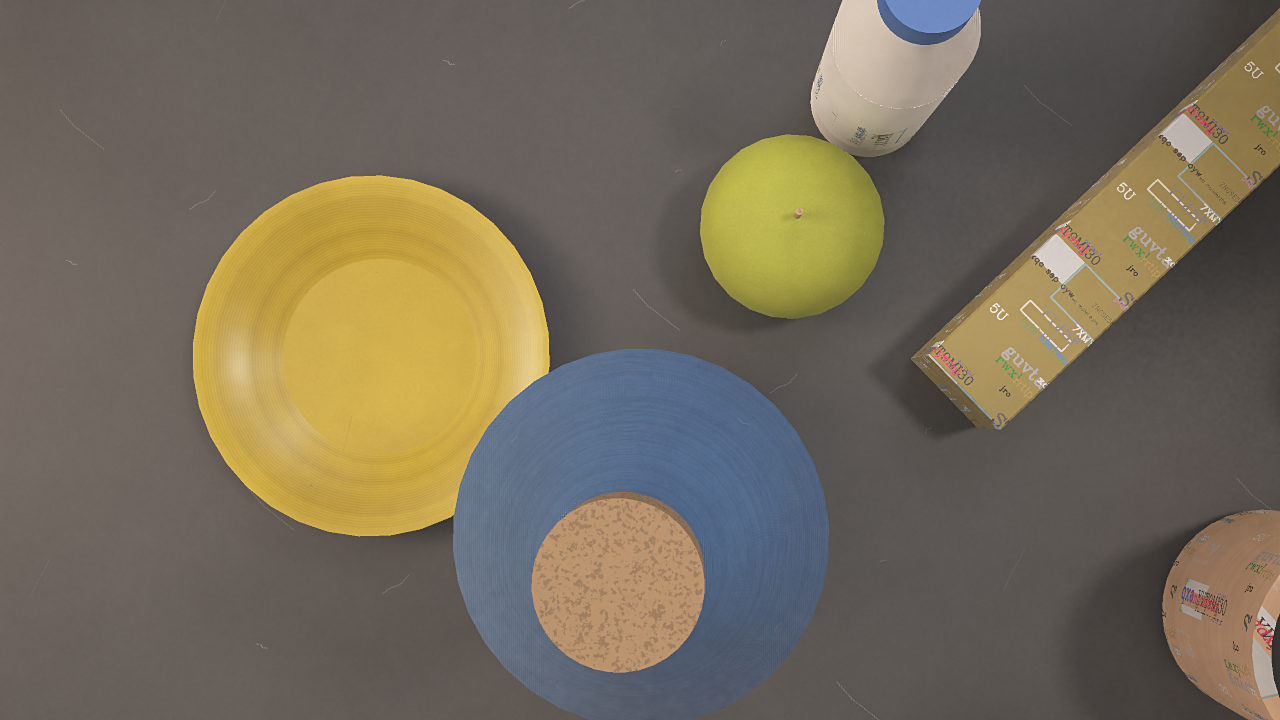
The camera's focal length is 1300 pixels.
1. Please report the distance between the lens and the plate at (364, 351). Answer in cm.
53.8 centimetres
2. If you measured straight from point (940, 388) to the plate at (364, 351) with a ruler, what would you get? Answer in cm.
23.7 centimetres
3. camera to the bottle at (640, 537) distance pls
Answer in cm.
22.4 centimetres
4. Which of the two, point (1214, 581) or point (239, 186), is further from the camera?
point (239, 186)
5. Give me the range from the camera to point (153, 451). Answer in cm.
54.5 centimetres
